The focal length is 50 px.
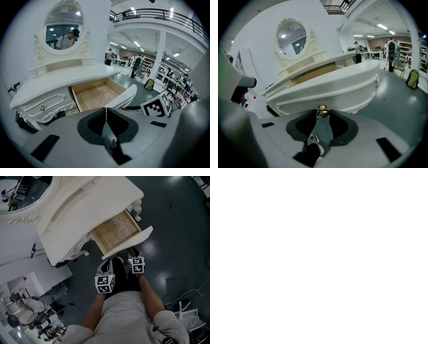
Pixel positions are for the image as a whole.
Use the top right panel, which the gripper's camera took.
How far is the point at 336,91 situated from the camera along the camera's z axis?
0.298ft

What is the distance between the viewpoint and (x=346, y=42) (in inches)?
100.91

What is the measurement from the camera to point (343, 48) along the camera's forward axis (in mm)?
2723

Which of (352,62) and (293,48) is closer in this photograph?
(352,62)

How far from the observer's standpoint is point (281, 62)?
1.798 ft

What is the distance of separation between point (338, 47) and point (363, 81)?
0.77 metres

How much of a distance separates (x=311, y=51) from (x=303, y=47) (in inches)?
4.62

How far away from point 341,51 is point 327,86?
795mm

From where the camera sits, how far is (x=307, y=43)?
19.64 inches

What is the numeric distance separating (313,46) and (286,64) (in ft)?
1.49

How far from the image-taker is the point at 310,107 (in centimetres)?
10.9

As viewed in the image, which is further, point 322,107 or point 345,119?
point 322,107

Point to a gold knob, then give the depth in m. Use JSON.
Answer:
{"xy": [322, 111], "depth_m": 0.097}

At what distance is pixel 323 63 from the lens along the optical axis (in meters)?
0.26

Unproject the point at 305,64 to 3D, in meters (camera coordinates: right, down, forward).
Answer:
(-0.238, -0.271, 0.591)

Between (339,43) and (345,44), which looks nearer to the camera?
(339,43)

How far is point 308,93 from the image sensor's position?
9.6 cm

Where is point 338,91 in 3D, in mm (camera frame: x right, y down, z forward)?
(28, 11, 90)
